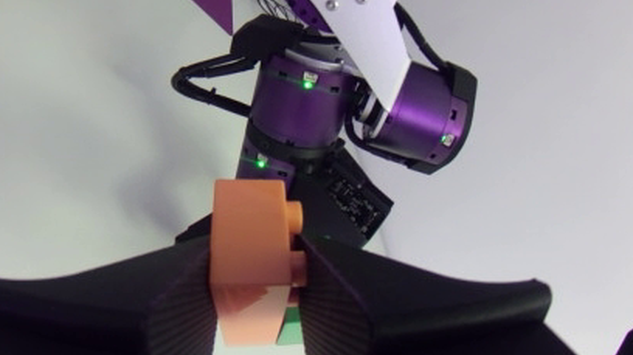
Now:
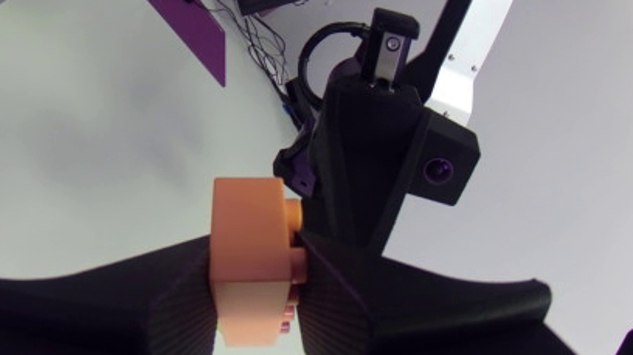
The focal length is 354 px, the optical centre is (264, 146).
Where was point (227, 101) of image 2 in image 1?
hidden
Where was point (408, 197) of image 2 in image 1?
hidden
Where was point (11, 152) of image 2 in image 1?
[7, 111]
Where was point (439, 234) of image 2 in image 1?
[465, 178]
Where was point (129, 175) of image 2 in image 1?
[132, 126]
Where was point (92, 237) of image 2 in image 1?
[94, 189]
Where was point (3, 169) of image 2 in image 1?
[0, 128]
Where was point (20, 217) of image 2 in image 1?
[18, 173]
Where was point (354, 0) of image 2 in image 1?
out of view
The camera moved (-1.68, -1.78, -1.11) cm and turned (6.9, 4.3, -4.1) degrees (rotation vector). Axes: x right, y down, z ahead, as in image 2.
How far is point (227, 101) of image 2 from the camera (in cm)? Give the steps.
In image 1: hidden, so can't triangulate
Depth ≈ 60.9 cm
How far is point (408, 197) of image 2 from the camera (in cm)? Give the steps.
In image 1: hidden, so can't triangulate
Depth ≈ 85.7 cm
